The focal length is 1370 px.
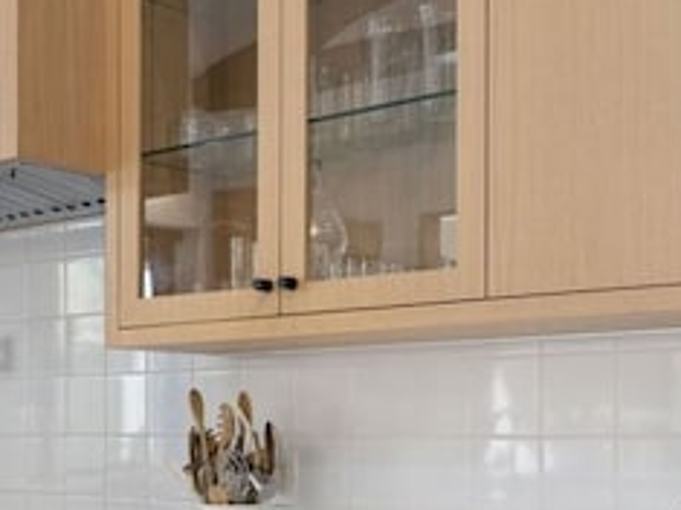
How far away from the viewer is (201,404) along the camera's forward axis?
271 centimetres

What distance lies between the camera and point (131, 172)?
106 inches

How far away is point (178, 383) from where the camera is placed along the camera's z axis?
297 centimetres

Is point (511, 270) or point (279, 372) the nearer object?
point (511, 270)

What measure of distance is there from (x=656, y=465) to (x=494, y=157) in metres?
0.58

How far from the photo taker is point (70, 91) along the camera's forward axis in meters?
2.69

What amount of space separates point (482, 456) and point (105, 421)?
1.02m

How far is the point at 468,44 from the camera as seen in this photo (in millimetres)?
2154

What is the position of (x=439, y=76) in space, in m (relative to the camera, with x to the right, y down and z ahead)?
(0.16, -0.29, 2.22)

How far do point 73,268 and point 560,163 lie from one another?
1545 mm

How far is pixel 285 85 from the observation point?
240 centimetres

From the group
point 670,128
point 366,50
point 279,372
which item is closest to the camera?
point 670,128

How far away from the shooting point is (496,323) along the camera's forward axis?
2.13 m

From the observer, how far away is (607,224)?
196 centimetres

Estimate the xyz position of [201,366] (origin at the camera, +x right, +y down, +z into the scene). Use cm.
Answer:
(-30, 24, 292)

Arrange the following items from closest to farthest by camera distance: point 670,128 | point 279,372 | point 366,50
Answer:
point 670,128
point 366,50
point 279,372

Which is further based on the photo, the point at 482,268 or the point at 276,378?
the point at 276,378

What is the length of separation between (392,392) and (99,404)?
0.84 meters

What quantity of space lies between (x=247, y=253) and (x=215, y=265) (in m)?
0.09

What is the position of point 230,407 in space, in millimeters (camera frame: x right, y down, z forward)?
(-223, 307, 2759)

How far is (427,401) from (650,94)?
0.84 m

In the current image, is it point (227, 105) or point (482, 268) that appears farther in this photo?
point (227, 105)

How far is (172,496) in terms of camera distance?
2981 millimetres
